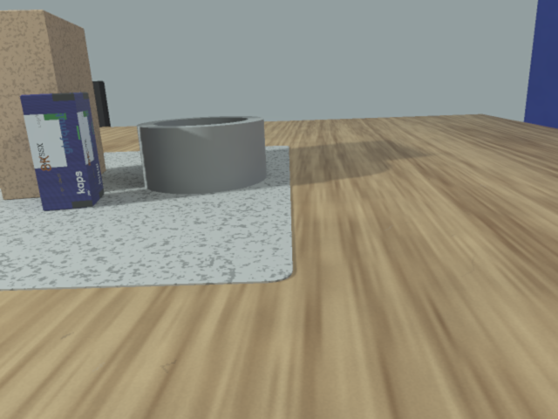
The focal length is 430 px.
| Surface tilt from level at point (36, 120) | 90 degrees |
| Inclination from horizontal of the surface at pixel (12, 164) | 90 degrees |
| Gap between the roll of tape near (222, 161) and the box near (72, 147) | 3.1 centimeters |
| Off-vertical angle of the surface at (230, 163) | 0 degrees |
